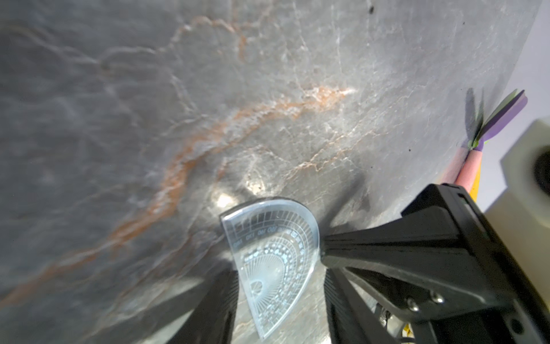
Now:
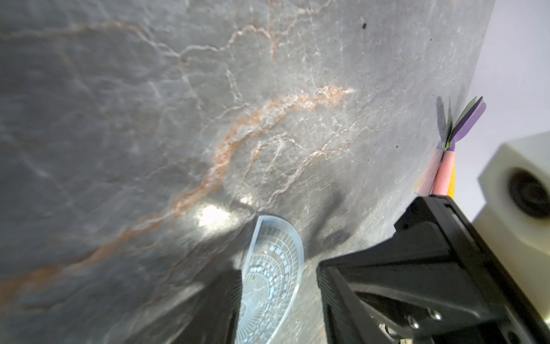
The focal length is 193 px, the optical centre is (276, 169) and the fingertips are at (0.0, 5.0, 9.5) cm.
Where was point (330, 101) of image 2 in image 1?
[322, 105]
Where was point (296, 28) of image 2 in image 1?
[271, 18]
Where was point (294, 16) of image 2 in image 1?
[269, 2]
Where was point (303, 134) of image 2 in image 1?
[285, 144]
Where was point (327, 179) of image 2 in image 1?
[318, 191]
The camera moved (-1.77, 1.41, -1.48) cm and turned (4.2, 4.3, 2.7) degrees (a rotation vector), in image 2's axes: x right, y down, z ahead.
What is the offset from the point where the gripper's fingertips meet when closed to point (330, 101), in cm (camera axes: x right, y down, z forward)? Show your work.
In image 1: (322, 105)
Lens distortion: small
Without the rotation = (322, 105) rotated by (-4.2, -4.3, -2.7) degrees = (304, 119)
Disparity in x = 304 - 330 = -26 px
Pixels from centre = 304 - 276 = 28 px
Depth = (focal length · move right - pixels from centre · move ahead) / disparity = (193 · (-1.77) - 28 · (-1.48)) / (-26) = (-341.61 - (-41.44)) / (-26) = -300.17 / (-26) = 11.5 cm
Right of the camera ≈ 3.2 cm
Down from the camera ≈ -3.8 cm
Offset = (right, down, depth) - fingertips = (3.2, -3.8, 11.5) - (0.0, 5.0, 9.5) = (3.2, -8.8, 2.0) cm
Between the fingers? no
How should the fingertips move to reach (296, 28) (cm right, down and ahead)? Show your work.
In image 1: (271, 18)
Lens distortion: small
Without the rotation = (271, 18) rotated by (-4.2, -4.3, -2.7) degrees = (251, 40)
Disparity in x = 251 - 296 = -45 px
Pixels from centre = 251 - 276 = -25 px
Depth = (focal length · move right - pixels from centre · move ahead) / disparity = (193 · (-1.77) - (-25) · (-1.48)) / (-45) = (-341.61 - 37) / (-45) = -378.61 / (-45) = 8.4 cm
Right of the camera ≈ 0.8 cm
Down from the camera ≈ -5.7 cm
Offset = (right, down, depth) - fingertips = (0.8, -5.7, 8.4) - (0.0, 5.0, 9.5) = (0.8, -10.7, -1.1) cm
Between the fingers? no
